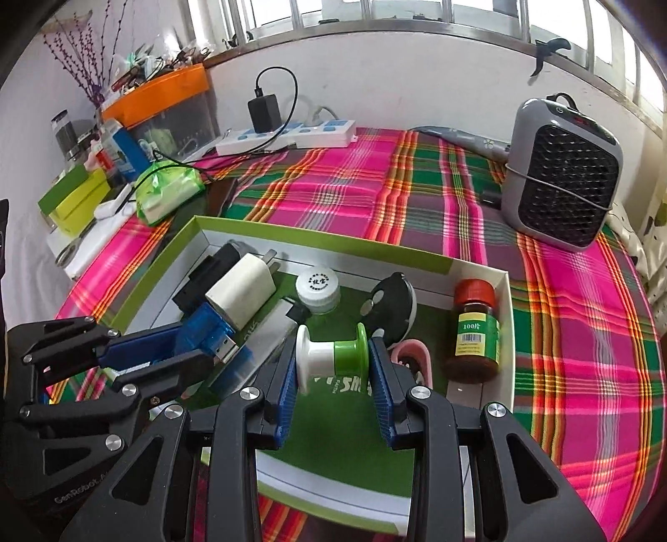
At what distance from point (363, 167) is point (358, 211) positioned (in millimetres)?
102

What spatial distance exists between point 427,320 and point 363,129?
394mm

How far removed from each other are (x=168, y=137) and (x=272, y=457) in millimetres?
599

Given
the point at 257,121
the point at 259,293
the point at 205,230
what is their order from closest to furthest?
the point at 259,293 → the point at 205,230 → the point at 257,121

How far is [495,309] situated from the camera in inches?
4.88

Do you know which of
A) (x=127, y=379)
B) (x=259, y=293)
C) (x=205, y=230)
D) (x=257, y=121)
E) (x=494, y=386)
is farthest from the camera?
(x=257, y=121)

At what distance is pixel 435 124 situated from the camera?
372 millimetres

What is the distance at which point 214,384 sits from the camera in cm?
13.1

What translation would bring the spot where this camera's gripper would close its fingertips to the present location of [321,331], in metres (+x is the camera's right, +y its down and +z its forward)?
(-0.007, -0.005, 0.027)

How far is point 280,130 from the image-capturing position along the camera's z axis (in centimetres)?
35.5

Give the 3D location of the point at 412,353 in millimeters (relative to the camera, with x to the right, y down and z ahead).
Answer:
(43, 39, 126)

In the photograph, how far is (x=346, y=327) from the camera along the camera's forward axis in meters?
0.156

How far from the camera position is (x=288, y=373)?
93 mm

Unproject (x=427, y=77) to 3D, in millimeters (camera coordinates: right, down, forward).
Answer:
(163, -343, 313)

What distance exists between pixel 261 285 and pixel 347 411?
0.091 metres

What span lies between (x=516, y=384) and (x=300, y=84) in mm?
562

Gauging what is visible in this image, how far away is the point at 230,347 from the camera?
0.119m

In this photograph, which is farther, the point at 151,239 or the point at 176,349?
the point at 151,239

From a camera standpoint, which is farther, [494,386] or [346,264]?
[346,264]

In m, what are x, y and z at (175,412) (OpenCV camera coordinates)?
(-0.050, 0.043, 0.063)

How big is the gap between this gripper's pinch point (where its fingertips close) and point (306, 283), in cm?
4.8

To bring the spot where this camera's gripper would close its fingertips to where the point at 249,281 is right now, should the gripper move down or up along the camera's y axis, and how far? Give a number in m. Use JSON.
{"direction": "up", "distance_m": 0.035}

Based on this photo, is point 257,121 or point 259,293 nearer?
point 259,293

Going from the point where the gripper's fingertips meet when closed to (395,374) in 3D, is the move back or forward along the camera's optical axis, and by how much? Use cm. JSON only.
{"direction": "back", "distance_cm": 4.0}

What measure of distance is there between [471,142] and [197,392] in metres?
0.443

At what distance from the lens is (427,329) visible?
0.150 meters

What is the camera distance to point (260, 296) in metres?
0.161
